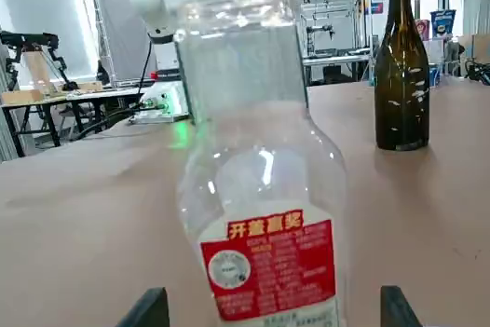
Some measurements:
wrist cam: the drink near (264, 216) above or below the jaws' center line, how far up 1.7 inches
